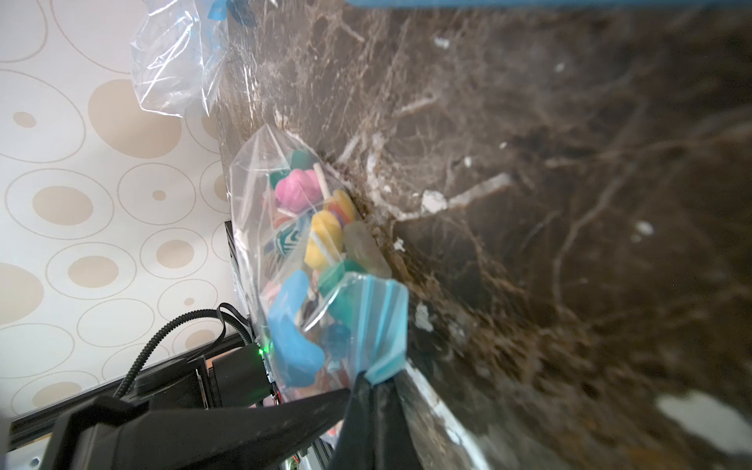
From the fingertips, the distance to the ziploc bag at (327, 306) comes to 3.1 cm.
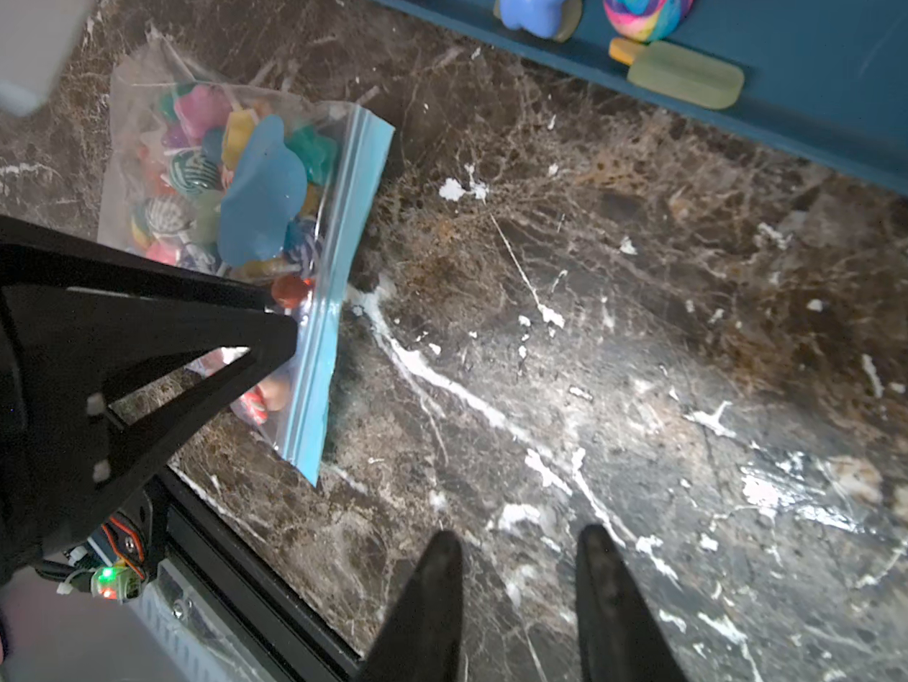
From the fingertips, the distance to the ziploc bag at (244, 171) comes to 16.6 cm.
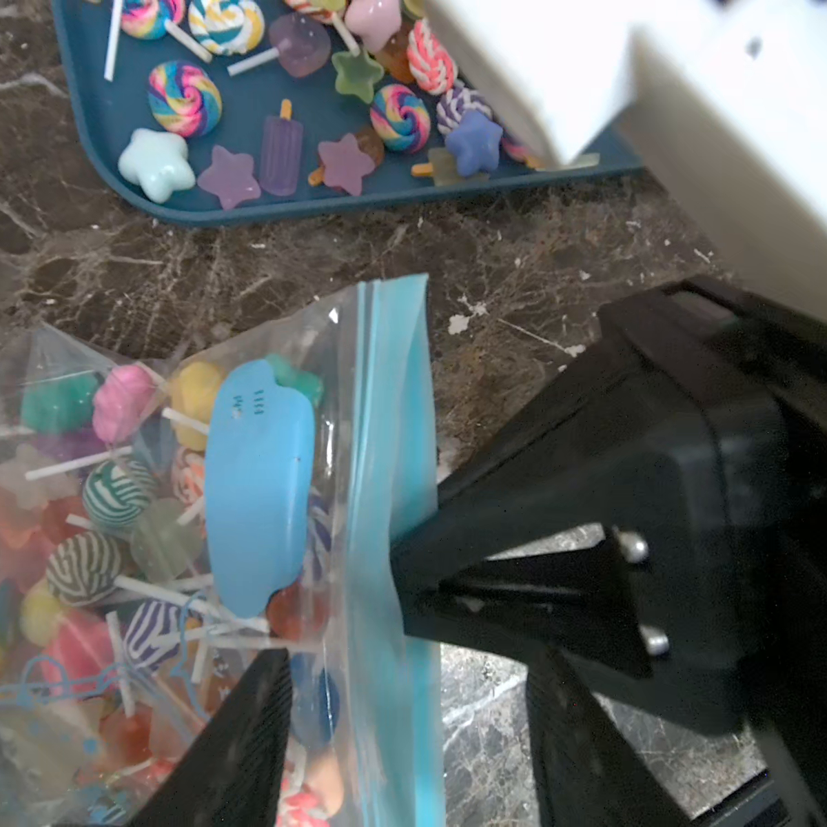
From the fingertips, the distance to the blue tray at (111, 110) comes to 20.1 cm.
